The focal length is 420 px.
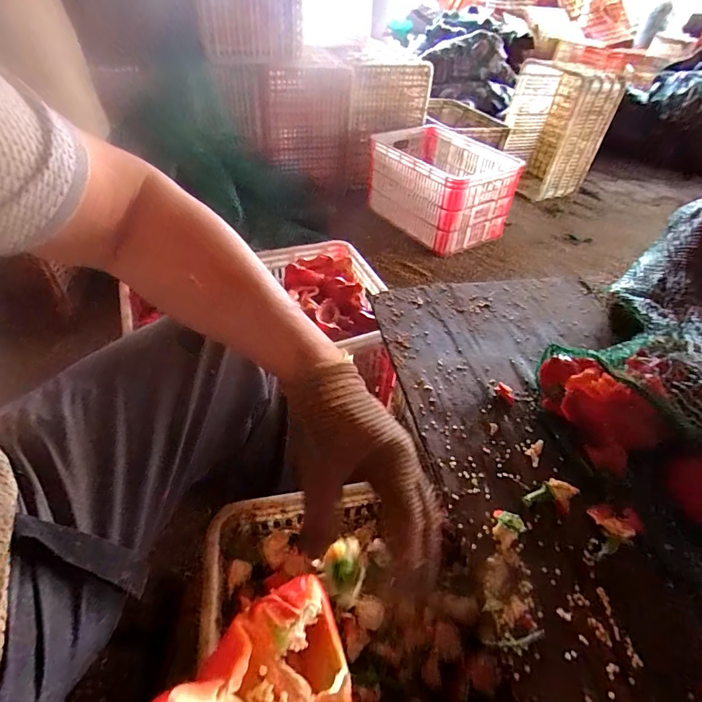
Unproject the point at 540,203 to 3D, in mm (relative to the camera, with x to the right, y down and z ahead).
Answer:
(834, -651, 1869)

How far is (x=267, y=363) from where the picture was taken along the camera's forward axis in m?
0.342

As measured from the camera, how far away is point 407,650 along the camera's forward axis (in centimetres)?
48.5

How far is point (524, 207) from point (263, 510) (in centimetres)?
184.9

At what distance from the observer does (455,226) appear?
1442mm

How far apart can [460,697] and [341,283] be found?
700mm

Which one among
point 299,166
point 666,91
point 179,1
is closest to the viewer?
point 179,1

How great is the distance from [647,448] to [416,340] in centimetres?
32.9

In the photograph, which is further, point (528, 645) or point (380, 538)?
point (380, 538)

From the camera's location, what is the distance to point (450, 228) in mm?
1460

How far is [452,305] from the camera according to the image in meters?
0.741

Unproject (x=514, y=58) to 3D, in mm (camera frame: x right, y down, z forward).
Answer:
(844, -1507, 2187)

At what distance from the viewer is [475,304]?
2.446 ft

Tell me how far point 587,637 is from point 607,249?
1.593 meters

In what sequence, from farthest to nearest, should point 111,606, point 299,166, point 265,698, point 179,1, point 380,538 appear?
point 299,166 > point 179,1 > point 380,538 > point 111,606 > point 265,698

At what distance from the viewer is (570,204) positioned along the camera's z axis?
189.1cm

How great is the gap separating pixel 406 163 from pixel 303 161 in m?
0.455

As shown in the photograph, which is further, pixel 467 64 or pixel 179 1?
pixel 467 64

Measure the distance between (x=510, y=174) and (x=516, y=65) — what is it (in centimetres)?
125.5

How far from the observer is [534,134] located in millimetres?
1926

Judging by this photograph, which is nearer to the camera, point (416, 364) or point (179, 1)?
point (416, 364)

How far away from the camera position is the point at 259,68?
4.314 feet

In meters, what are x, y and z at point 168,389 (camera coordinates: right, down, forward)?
(-0.215, 0.046, 0.499)
